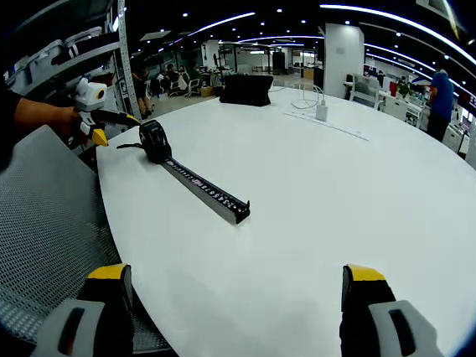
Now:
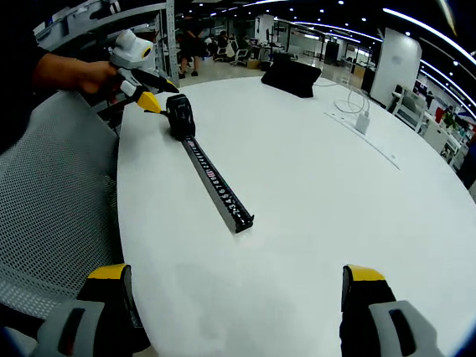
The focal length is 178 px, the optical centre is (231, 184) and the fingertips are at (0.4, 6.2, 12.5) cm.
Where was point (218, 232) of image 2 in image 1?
[216, 227]
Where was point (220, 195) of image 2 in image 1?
[212, 196]
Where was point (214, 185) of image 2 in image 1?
[204, 189]
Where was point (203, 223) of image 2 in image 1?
[201, 224]
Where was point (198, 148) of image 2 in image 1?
[178, 165]
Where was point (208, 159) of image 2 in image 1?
[190, 171]
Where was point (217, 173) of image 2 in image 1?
[203, 180]
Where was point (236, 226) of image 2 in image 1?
[236, 217]
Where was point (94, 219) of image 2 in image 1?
[88, 253]
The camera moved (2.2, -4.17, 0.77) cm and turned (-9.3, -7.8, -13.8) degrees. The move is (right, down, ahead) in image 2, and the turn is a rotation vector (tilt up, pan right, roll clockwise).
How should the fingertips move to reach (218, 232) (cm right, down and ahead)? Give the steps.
Match in image 1: (216, 227)
Lens distortion: small
With the camera's turn undone = (216, 227) rotated by (9.3, 7.8, 13.8) degrees = (234, 196)
Parallax in y = 196 - 232 = -36 px
Pixels from centre = 196 - 184 = 12 px
Depth = (focal length * move down - pixels from centre * move ahead) / parallax = (178 * (-4.17) - 12 * 0.77) / (-36) = (-742.26 - 9.24) / (-36) = -751.5 / (-36) = 20.9 cm
Right of the camera ≈ -1.6 cm
Down from the camera ≈ 5.8 cm
Offset = (right, down, depth) - fingertips = (-1.6, 5.8, 20.9) - (0.4, 6.2, 12.5) = (-2.0, -0.4, 8.4) cm
If I closed now, would that point be between the fingertips? no
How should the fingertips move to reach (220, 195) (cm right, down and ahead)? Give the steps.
Match in image 1: (212, 196)
Lens distortion: small
With the camera's turn undone = (212, 196) rotated by (9.3, 7.8, 13.8) degrees = (237, 165)
Parallax in y = 165 - 195 = -30 px
Pixels from centre = 165 - 184 = -19 px
Depth = (focal length * move down - pixels from centre * move ahead) / parallax = (178 * (-4.17) - (-19) * 0.77) / (-30) = (-742.26 - (-14.63)) / (-30) = -727.63 / (-30) = 24.3 cm
Right of the camera = (x - centre x) * depth / focal length = (220 - 231) * 24.3 / 178 = -1.5 cm
Down from the camera = (y - centre y) * depth / focal length = (195 - 184) * 24.3 / 178 = 1.5 cm
Offset = (right, down, depth) - fingertips = (-1.5, 1.5, 24.3) - (0.4, 6.2, 12.5) = (-1.9, -4.7, 11.8) cm
If I closed now, would that point be between the fingertips? no
